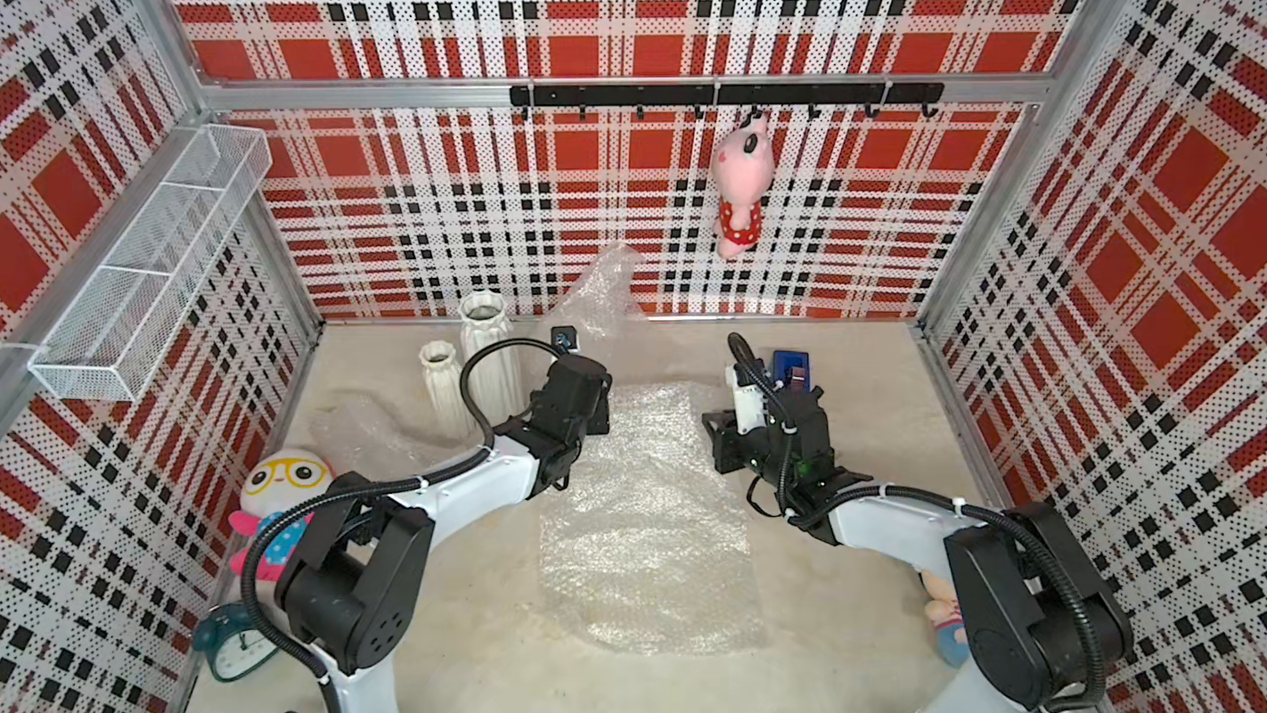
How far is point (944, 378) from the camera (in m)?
1.202
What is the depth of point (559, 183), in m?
1.057
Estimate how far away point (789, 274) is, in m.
1.226
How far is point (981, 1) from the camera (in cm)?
84.3
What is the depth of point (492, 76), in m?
0.914
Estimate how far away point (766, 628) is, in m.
0.875
